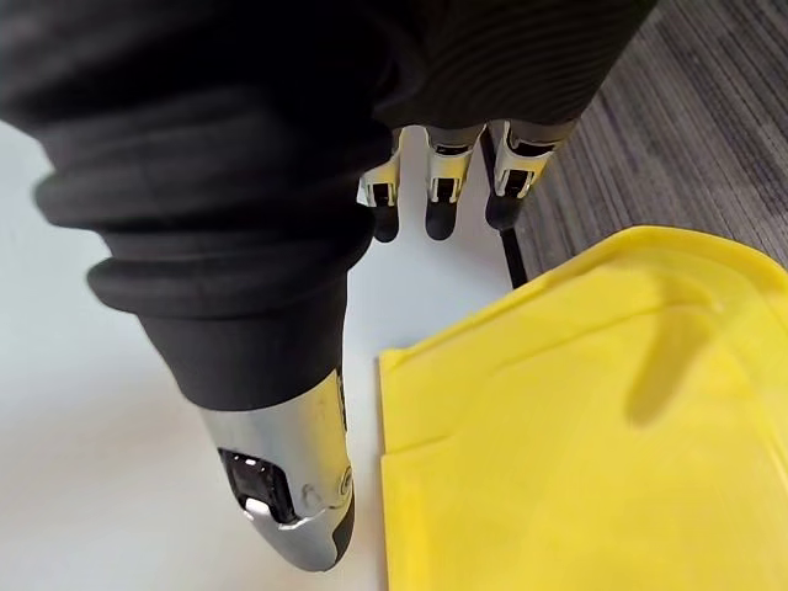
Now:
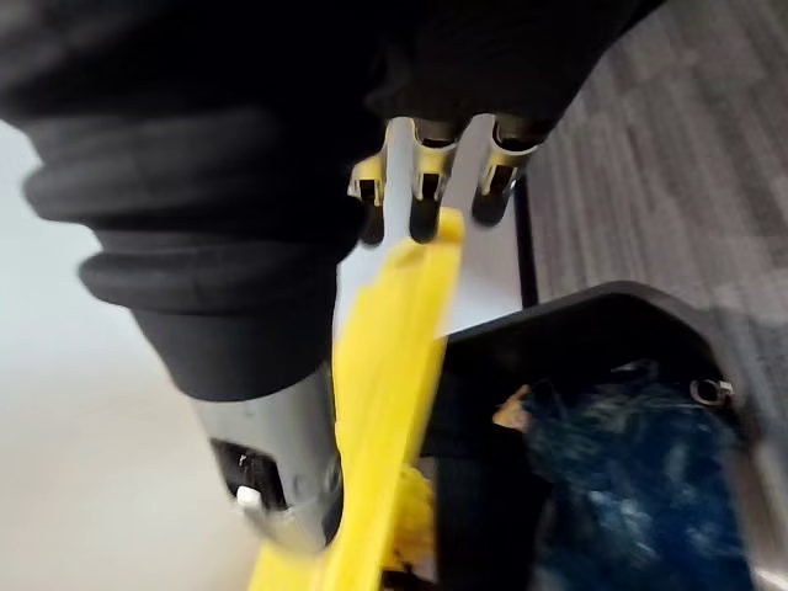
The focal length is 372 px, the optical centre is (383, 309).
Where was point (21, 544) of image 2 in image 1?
out of view
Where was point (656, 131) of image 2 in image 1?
[629, 91]
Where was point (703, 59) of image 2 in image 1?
[668, 16]
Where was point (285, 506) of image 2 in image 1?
on the gripper
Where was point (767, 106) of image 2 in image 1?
[741, 57]
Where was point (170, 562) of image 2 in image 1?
out of view
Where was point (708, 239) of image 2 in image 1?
[699, 195]
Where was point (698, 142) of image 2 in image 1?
[675, 98]
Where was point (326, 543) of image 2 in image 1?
on the gripper
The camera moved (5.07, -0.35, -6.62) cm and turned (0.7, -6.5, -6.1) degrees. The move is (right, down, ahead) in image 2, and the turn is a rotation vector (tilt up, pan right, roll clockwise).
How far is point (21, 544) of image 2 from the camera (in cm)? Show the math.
In image 1: out of view, so can't triangulate
Estimated depth ~ 26.5 cm
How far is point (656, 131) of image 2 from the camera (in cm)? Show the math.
In image 1: (629, 91)
Lens distortion: small
Without the rotation = (629, 91) rotated by (-0.7, 6.5, 6.1) degrees = (717, 109)
Parallax in x = 717 - 656 = 61 px
Pixels from centre = 717 - 383 = 334 px
Depth = (focal length * move right - pixels from centre * move ahead) / parallax = (372 * 5.07 - 334 * (-6.62)) / 61 = (1886.04 - (-2211.08)) / 61 = 4097.12 / 61 = 67.2 cm
